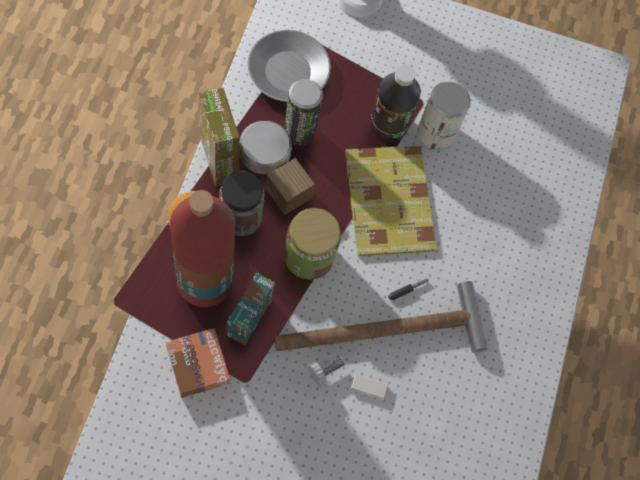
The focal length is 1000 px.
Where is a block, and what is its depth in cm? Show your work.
Location: (369, 387)
Endpoints: (353, 382), (385, 392)
Apparent size = sqrt((385 - 353)**2 + (392 - 382)**2) = 34 px
Actual size ~ 5.2 cm
Distance = focal length * actual size / apparent size = 1000 * 5.2 / 34 = 152.9 cm
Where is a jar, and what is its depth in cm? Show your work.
Location: (312, 243)
Endpoints: (287, 237), (337, 250)
Apparent size = sqrt((337 - 287)**2 + (250 - 237)**2) = 52 px
Actual size ~ 7.9 cm
Distance = focal length * actual size / apparent size = 1000 * 7.9 / 52 = 151.9 cm
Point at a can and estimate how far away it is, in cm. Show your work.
Location: (303, 111)
Endpoints: (287, 110), (318, 114)
Apparent size = sqrt((318 - 287)**2 + (114 - 110)**2) = 31 px
Actual size ~ 4.9 cm
Distance = focal length * actual size / apparent size = 1000 * 4.9 / 31 = 158.1 cm
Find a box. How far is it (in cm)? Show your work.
Location: (250, 309)
Endpoints: (232, 338), (268, 279)
Apparent size = sqrt((268 - 232)**2 + (338 - 279)**2) = 69 px
Actual size ~ 10.9 cm
Distance = focal length * actual size / apparent size = 1000 * 10.9 / 69 = 158.0 cm
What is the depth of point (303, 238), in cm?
149.7
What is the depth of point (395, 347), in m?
1.565
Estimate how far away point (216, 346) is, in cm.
150.9
